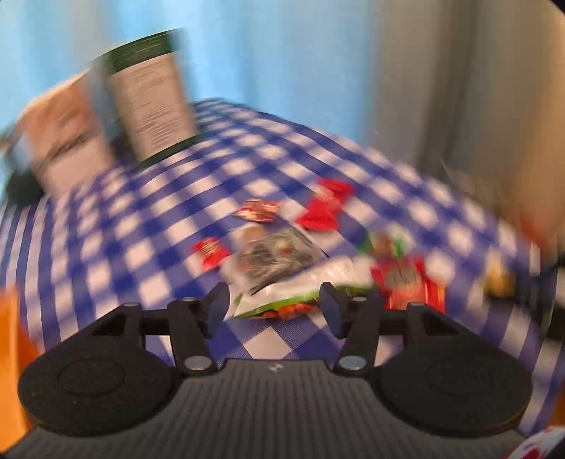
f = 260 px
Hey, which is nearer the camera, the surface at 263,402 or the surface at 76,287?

For the surface at 263,402 versus the surface at 76,287, closer to the camera is the surface at 263,402.

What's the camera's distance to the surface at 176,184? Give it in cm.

Seen from the camera, the surface at 176,184 lies at a depth of 34.0 centimetres.

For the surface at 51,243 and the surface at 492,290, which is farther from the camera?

Of the surface at 51,243 and the surface at 492,290, the one farther from the camera is the surface at 51,243.

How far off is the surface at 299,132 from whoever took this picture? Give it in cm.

The distance between the lens and the surface at 299,132 is 41.2 centimetres.

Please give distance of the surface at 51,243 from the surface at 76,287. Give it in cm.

The surface at 51,243 and the surface at 76,287 are 12.0 centimetres apart.

